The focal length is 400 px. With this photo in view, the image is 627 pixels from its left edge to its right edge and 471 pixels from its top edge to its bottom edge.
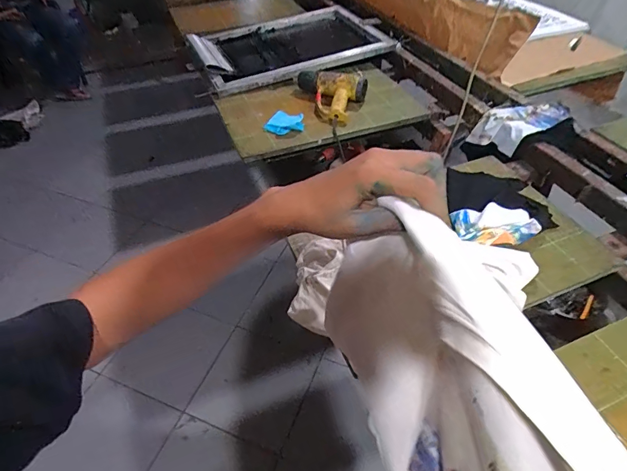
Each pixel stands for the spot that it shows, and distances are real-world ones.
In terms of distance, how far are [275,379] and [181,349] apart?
0.450m

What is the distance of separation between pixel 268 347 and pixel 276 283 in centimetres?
28.1

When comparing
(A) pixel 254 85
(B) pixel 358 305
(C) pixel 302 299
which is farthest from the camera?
(A) pixel 254 85

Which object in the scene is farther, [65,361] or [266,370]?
[266,370]

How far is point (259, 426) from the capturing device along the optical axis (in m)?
1.424

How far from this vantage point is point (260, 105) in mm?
1255

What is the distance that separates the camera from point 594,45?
144.2 cm

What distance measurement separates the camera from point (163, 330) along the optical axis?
1.729 meters

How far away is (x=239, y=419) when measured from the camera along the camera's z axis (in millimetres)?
1433

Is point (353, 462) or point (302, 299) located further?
point (353, 462)

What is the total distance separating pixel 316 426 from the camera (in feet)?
4.649

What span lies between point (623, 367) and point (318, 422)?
3.419 feet

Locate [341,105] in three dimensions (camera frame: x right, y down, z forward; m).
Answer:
(0.081, -0.375, 1.145)

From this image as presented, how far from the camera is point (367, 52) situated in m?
1.327

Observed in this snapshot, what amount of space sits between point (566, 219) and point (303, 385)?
3.469ft

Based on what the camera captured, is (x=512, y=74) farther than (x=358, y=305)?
Yes

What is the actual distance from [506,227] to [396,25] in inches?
40.46

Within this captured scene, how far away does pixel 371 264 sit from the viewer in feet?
1.253

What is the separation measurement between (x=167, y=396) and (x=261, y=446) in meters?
0.403

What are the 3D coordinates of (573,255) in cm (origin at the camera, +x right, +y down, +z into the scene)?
(51.4, 3.9, 78.1)

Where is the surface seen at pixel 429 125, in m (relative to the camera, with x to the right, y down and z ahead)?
(0.346, -0.326, 1.177)

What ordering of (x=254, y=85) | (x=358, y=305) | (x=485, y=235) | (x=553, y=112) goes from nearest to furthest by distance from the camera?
(x=358, y=305) → (x=485, y=235) → (x=553, y=112) → (x=254, y=85)

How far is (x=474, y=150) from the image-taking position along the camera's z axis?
1088 mm
